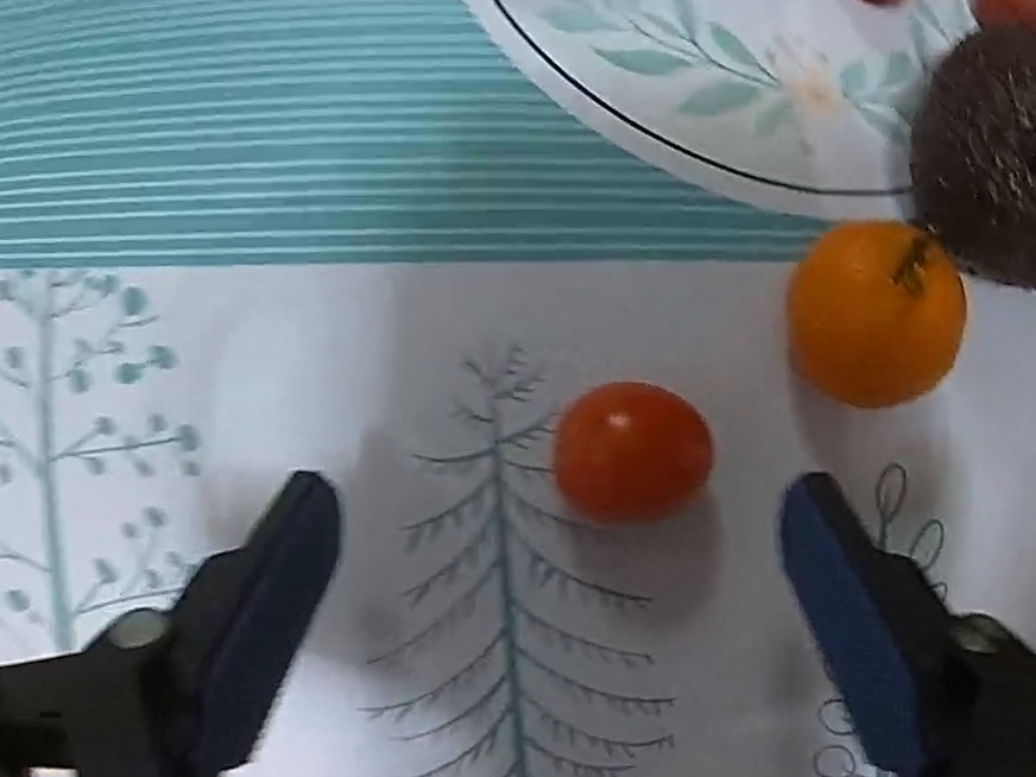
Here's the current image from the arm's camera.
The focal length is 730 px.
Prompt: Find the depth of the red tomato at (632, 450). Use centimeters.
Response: 12.3 cm

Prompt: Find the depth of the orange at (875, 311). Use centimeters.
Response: 12.8 cm

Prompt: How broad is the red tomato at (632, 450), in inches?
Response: 1.1 in

